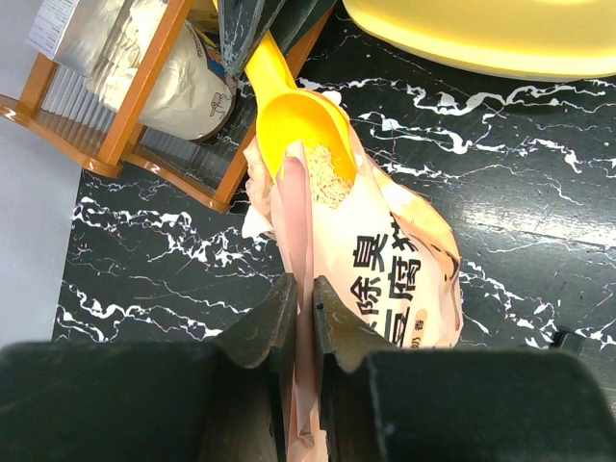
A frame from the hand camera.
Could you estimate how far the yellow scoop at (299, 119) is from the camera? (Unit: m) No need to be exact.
0.24

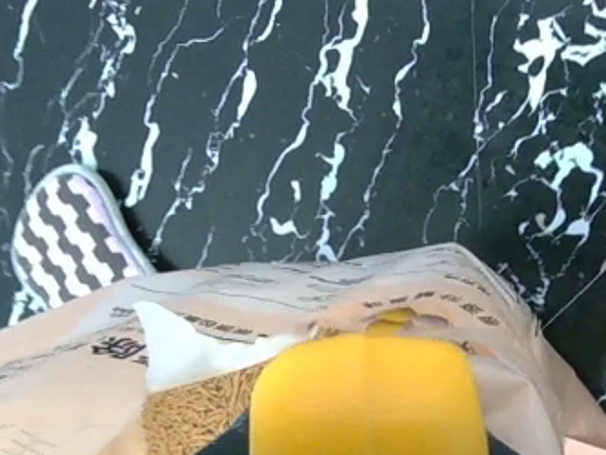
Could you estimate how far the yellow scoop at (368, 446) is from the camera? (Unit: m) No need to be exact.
0.07

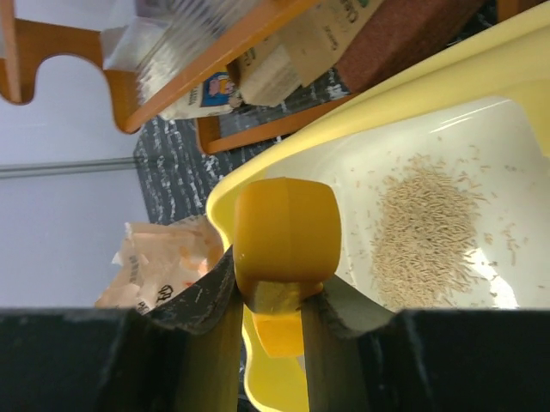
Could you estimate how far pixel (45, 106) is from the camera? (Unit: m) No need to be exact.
0.77

